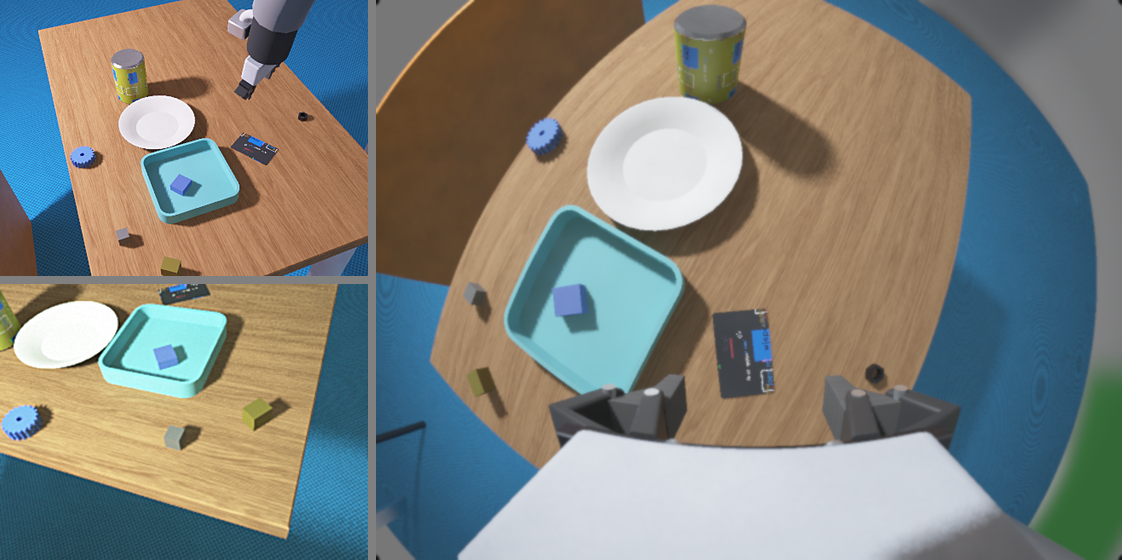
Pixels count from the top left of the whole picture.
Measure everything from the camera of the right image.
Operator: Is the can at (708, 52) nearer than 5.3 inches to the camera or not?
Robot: no
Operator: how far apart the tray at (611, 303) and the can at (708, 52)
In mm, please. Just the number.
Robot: 266
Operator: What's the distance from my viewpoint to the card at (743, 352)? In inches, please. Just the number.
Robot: 10.8
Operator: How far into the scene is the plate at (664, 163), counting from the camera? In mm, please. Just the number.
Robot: 285
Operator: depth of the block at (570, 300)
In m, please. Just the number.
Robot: 0.242
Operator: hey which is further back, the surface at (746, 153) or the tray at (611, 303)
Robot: surface at (746, 153)
